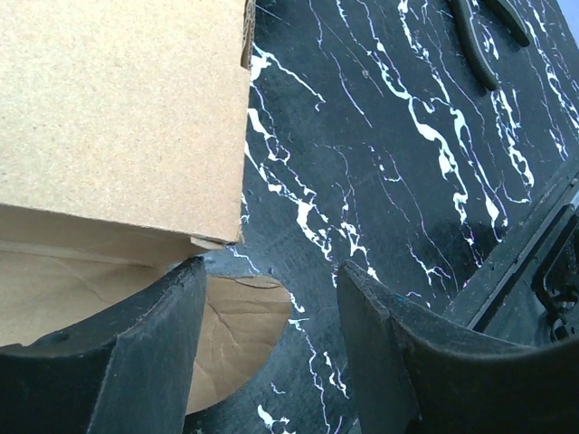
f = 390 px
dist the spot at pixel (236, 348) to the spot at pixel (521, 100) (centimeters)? 38.4 centimeters
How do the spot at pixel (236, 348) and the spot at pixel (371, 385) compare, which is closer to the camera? the spot at pixel (371, 385)
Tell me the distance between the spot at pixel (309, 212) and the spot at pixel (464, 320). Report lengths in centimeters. 14.6 centimeters
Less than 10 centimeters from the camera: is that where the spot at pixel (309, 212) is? no
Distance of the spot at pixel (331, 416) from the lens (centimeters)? 19.6 centimeters
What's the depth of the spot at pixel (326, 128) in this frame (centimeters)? 23.5 centimeters
